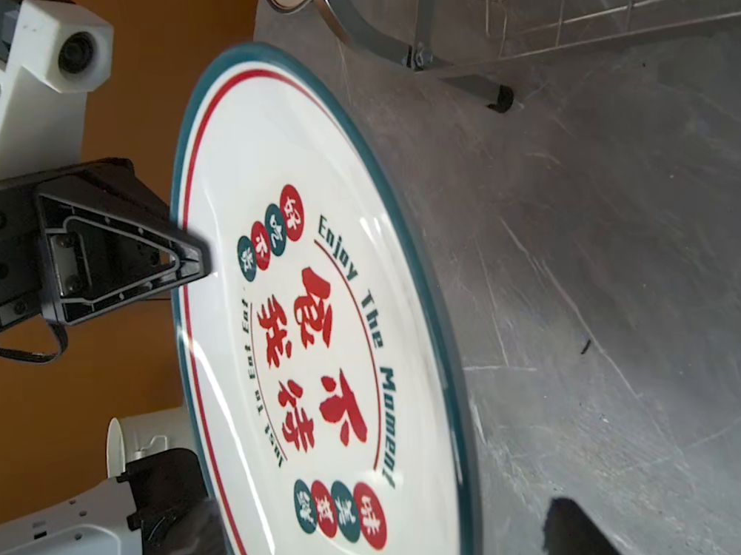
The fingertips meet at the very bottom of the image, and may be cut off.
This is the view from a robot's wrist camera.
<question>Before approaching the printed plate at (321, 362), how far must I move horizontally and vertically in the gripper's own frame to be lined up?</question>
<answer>1.9 centimetres to the left; 2.3 centimetres down</answer>
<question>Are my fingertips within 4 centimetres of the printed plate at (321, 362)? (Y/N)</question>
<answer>N</answer>
